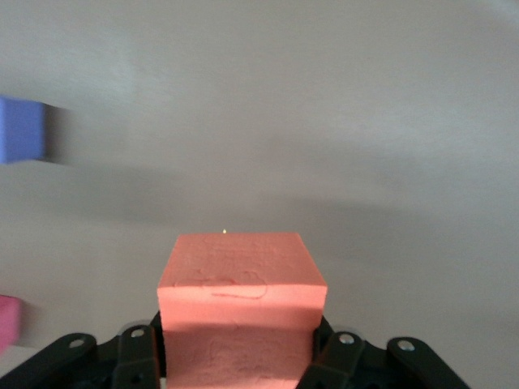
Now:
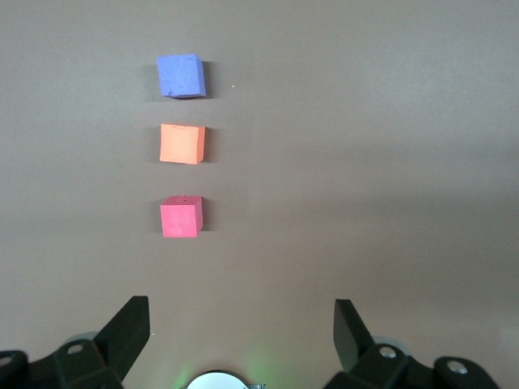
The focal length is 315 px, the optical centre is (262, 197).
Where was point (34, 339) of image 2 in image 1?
out of view
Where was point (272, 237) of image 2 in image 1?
hidden
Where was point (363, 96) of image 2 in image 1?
[286, 207]
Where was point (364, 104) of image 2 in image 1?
[285, 218]
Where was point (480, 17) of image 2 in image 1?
[465, 138]
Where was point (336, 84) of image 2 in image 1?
[248, 183]
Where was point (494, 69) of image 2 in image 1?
[469, 210]
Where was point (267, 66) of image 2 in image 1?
[147, 133]
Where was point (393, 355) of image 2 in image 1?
on the gripper
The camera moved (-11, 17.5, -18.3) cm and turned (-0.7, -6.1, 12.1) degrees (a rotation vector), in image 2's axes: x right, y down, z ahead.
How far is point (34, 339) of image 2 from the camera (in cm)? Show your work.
Match in image 1: out of view, so can't triangulate
Estimated depth ~ 67.0 cm
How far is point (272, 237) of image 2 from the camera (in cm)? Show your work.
Match in image 1: hidden, so can't triangulate
Estimated depth ~ 61.4 cm
